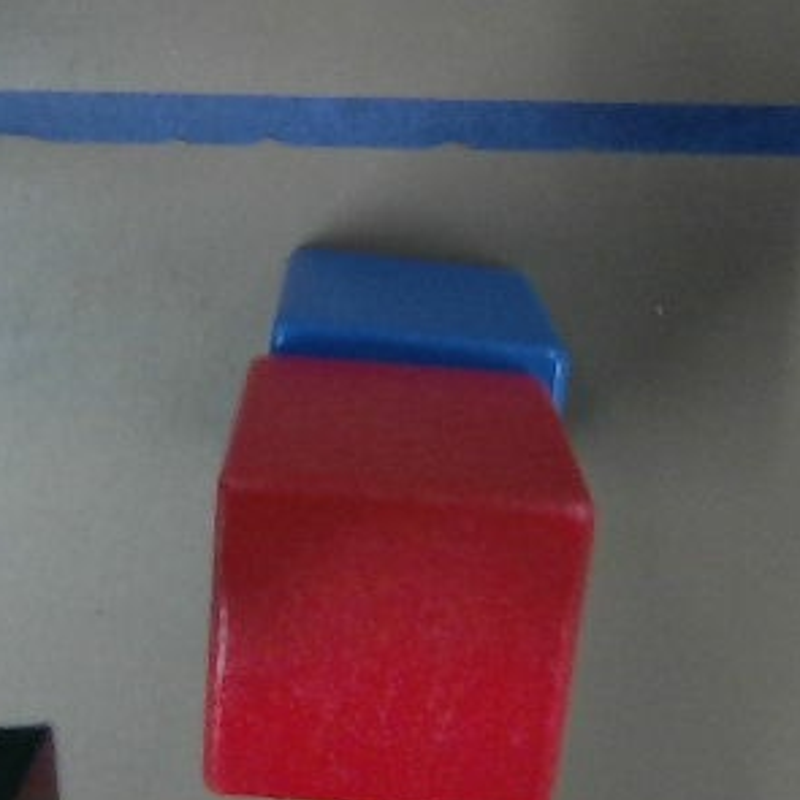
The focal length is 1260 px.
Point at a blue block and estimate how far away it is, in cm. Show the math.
Location: (348, 305)
Edges: (283, 290), (562, 344)
Span in pixels = sqrt((562 - 283)**2 + (344 - 290)**2) = 284 px
Actual span ~ 5.1 cm
Depth = focal length * actual span / span in pixels = 1260 * 5.1 / 284 = 22.6 cm
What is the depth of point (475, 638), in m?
0.169
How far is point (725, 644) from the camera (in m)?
0.278
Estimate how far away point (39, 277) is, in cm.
25.6
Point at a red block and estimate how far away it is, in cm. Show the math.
Location: (402, 549)
Edges: (216, 572), (581, 599)
Span in pixels = sqrt((581 - 216)**2 + (599 - 572)**2) = 366 px
Actual span ~ 4.9 cm
Depth = focal length * actual span / span in pixels = 1260 * 4.9 / 366 = 16.9 cm
